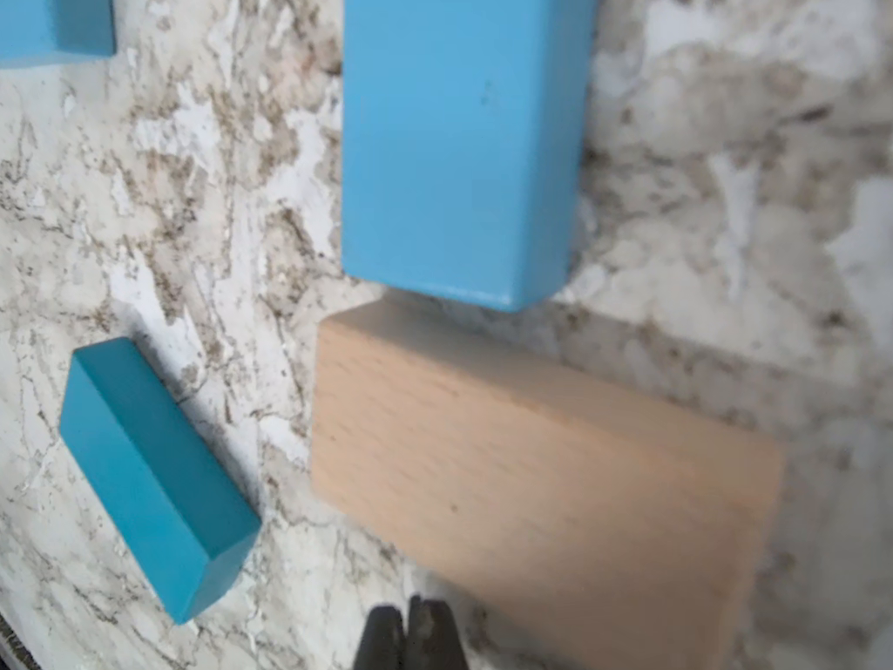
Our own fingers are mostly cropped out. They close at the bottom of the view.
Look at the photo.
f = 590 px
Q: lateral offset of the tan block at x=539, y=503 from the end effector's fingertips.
1.7 centimetres right.
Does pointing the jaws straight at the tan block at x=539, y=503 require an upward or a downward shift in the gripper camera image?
Up.
